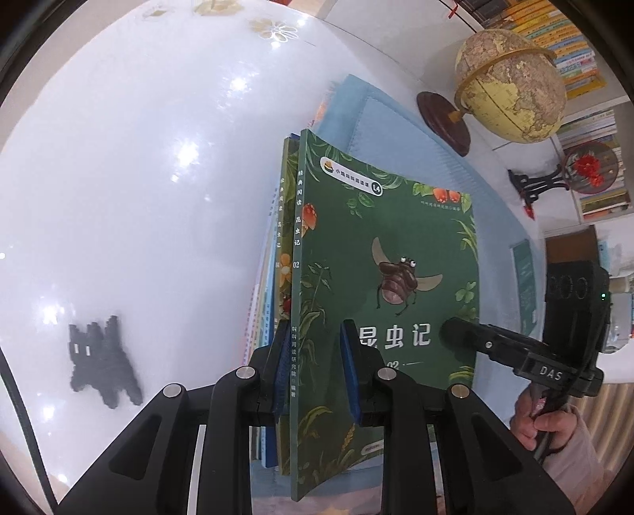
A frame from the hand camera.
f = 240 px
Could you estimate how far the glossy white table at (138, 178) is from the camera? Round it. -> Approximately 15 cm.
how much further back is point (487, 382) compared to the green insect book at (388, 246)
Round it. -> Approximately 14 cm.
How far apart are the green insect book at (388, 246) and the glossy white table at (138, 178) in real space, point to point? Round it. -> Approximately 21 cm.
what is distance between the light blue mat at (396, 131) and point (487, 382)
Round it. -> Approximately 42 cm.
